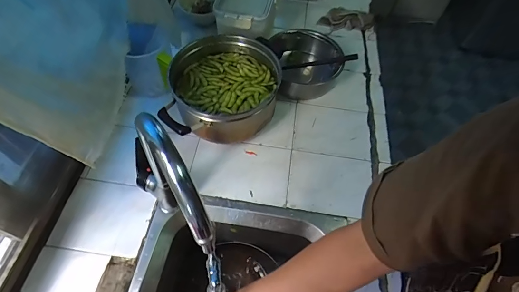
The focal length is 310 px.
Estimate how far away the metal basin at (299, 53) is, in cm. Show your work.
Edge pixels: (271, 47), (340, 47)
Real span ≈ 19.0 cm
Span in pixels = 340 - 271 = 69 px
Depth = focal length * real span / span in pixels = 310 * 19.0 / 69 = 85.4 cm
